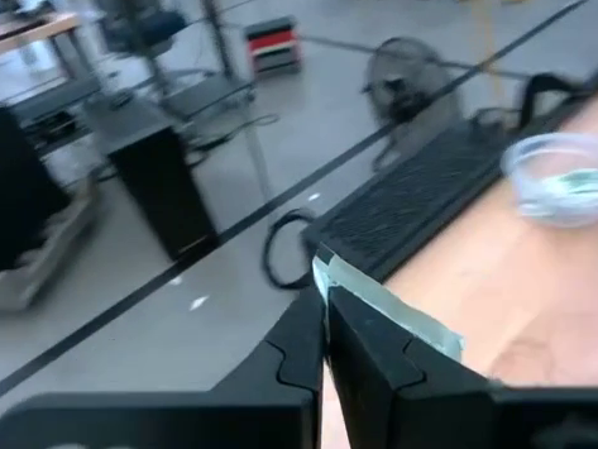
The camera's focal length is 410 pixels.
what's the real distance the point at (173, 251) to the point at (344, 304)
Tell me briefly.
Answer:
They're about 5.5 feet apart.
Tell me how far into the scene the point at (56, 30) sits, measured from the camera. Tell me briefly.
Answer:
Close to 6.4 feet.
Depth ordering question: the point at (237, 141) in front of the point at (76, 272) relative to the camera? True or false?
Answer:
False.
